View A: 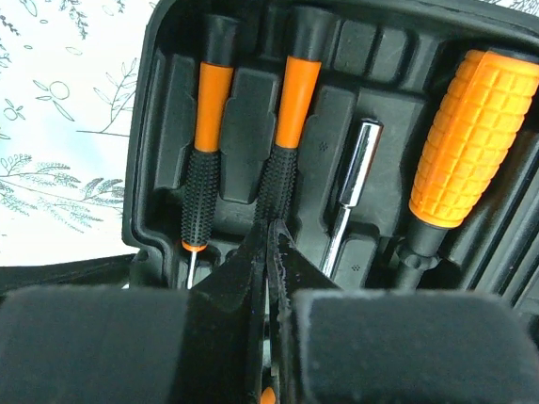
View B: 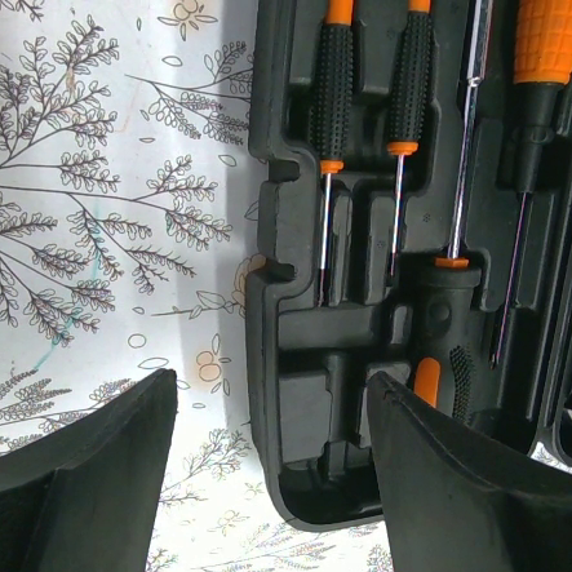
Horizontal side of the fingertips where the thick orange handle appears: right
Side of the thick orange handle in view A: right.
